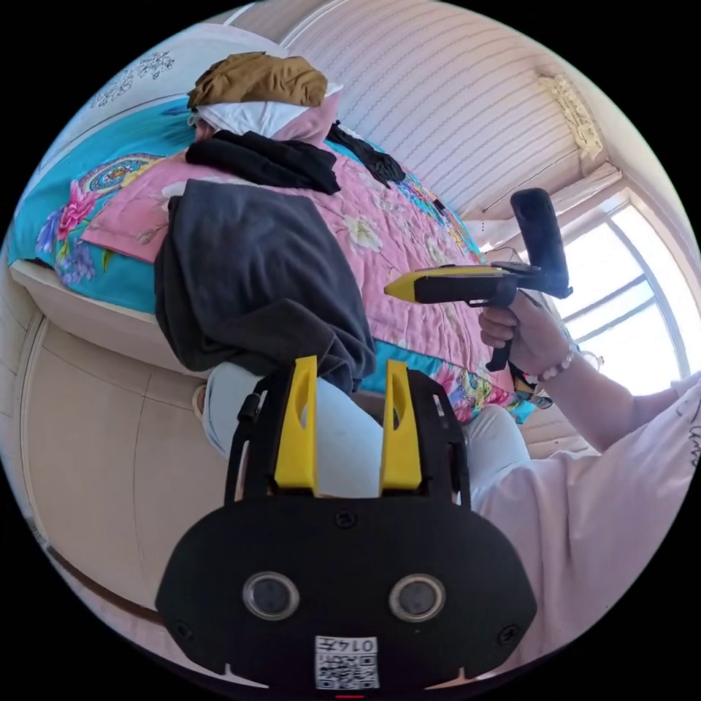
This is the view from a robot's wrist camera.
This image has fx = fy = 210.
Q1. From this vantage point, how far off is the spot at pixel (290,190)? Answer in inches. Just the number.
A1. 11.5

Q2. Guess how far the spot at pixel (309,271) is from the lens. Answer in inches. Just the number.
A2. 9.3

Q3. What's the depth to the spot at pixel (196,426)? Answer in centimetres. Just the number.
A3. 55.3

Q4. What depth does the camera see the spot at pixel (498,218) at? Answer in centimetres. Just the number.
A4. 166.6

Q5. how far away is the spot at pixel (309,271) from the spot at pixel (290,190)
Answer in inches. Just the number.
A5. 8.5

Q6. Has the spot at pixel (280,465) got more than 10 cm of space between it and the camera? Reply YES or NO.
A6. NO

